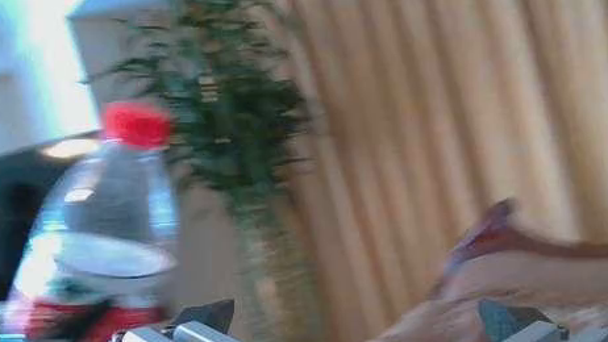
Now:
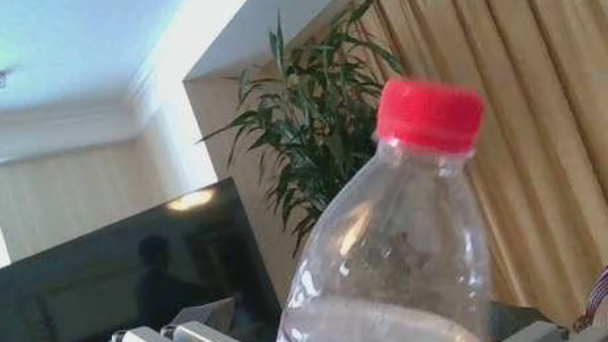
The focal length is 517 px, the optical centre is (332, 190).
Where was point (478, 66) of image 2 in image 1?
[372, 41]
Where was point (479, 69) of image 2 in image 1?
[373, 44]
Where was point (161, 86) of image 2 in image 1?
[38, 19]
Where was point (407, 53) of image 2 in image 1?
[306, 18]
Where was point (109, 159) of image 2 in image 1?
out of view
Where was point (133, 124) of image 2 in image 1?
[1, 57]
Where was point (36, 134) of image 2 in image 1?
out of view
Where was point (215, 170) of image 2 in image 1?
[97, 116]
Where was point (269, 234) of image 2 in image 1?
hidden
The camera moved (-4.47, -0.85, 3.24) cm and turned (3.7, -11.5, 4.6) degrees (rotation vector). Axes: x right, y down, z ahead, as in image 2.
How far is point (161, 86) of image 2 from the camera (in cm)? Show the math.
In image 1: (38, 19)
Lens distortion: small
Corrected for the turn = (38, 19) rotated by (-3.7, 11.5, -4.6) degrees = (156, 86)
Parallax in x = 156 - 161 = -5 px, too small to triangulate
Estimated depth ~ 294.4 cm
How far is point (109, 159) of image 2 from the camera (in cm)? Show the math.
In image 1: out of view, so can't triangulate
Estimated depth ~ 335.0 cm
